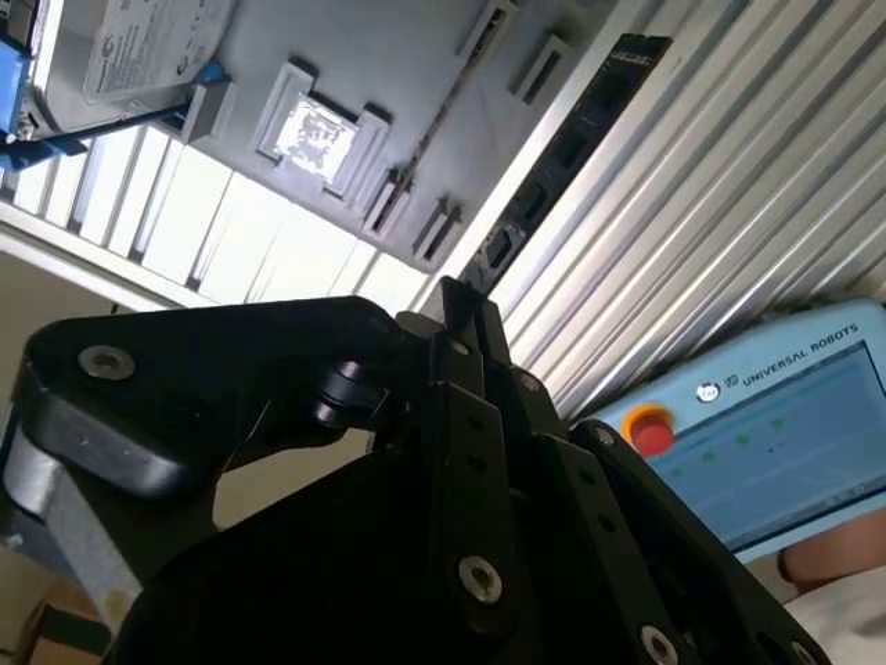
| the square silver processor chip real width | 38 millimetres |
